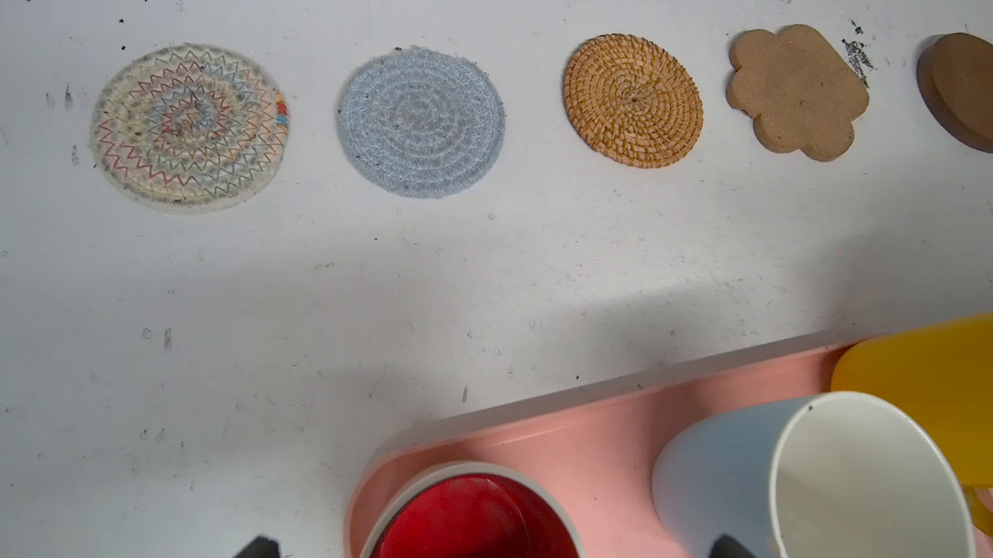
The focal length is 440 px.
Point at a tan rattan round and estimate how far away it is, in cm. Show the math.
Position in the image: (630, 93)
Opposite edges: (567, 68), (698, 134)
Apparent size = √((698 − 567)² + (134 − 68)²) = 147 px
Real size ≈ 10.6 cm
Depth = focal length × real size / apparent size = 440 × 10.6 / 147 = 31.7 cm
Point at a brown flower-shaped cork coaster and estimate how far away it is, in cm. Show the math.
Position in the image: (796, 88)
Opposite edges: (743, 34), (845, 150)
Apparent size = √((845 − 743)² + (150 − 34)²) = 154 px
Real size ≈ 11.8 cm
Depth = focal length × real size / apparent size = 440 × 11.8 / 154 = 33.7 cm
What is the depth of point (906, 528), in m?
0.178
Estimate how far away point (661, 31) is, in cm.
35.3
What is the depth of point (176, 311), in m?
0.236
